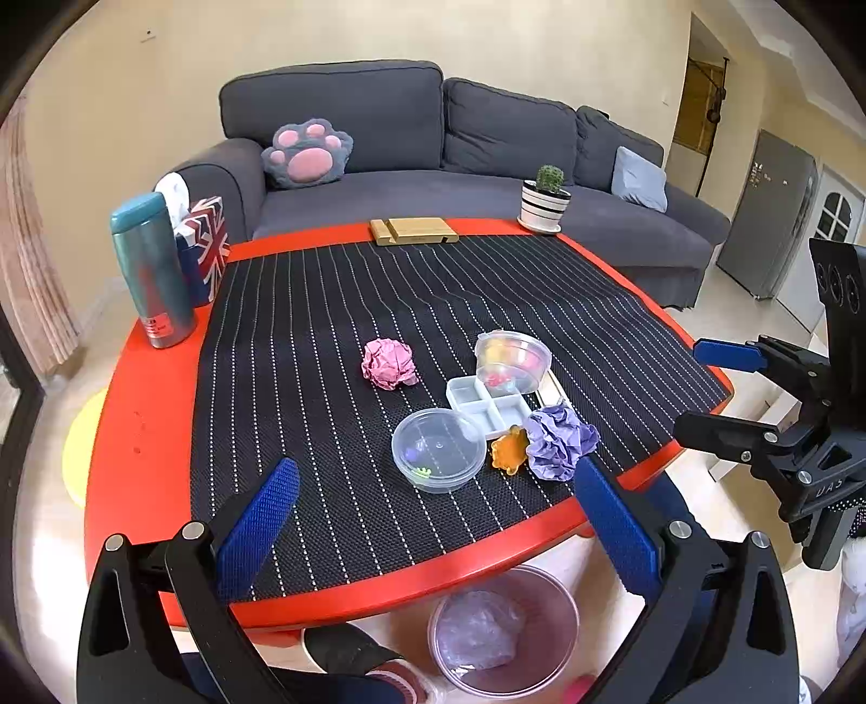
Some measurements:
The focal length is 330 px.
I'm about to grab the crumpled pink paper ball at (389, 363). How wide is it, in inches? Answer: Somewhere near 1.6 inches.
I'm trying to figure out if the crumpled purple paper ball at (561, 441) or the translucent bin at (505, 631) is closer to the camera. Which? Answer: Pretty sure it's the crumpled purple paper ball.
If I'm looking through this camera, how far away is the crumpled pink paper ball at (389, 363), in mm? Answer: It's roughly 252 millimetres from the lens.
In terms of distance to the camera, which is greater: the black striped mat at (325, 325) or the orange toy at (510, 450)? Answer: Farther: the black striped mat
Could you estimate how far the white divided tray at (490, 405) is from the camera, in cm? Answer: The depth is 24.9 centimetres.
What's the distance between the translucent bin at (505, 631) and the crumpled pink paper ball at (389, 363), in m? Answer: Estimated: 0.542 metres.
